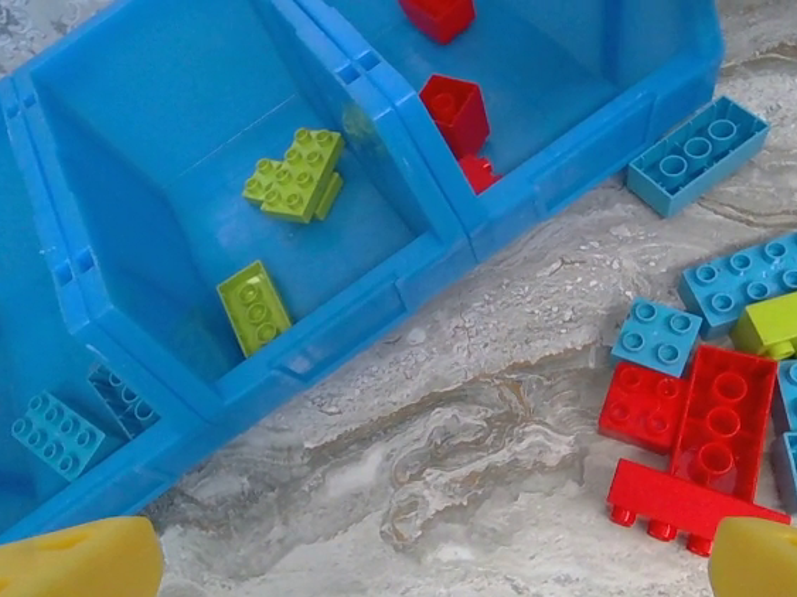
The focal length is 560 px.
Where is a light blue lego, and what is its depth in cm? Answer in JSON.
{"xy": [790, 262], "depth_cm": 25.3}
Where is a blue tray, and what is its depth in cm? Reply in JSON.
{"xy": [116, 147], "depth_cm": 37.0}
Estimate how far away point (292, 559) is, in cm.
28.2
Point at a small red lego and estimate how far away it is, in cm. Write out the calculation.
Pixel: (453, 102)
Edges: (440, 75), (481, 147)
Apparent span = √((481 − 440)² + (147 − 75)²) = 83 px
Real span ≈ 4.7 cm
Distance = focal length × real span / apparent span = 560 × 4.7 / 83 = 31.7 cm
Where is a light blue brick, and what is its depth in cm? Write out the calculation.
Pixel: (690, 161)
Edges: (640, 197), (753, 115)
Apparent span = √((753 − 640)² + (197 − 115)²) = 140 px
Real span ≈ 6.8 cm
Distance = focal length × real span / apparent span = 560 × 6.8 / 140 = 27.2 cm
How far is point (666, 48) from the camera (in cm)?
28.1
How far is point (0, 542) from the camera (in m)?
0.265
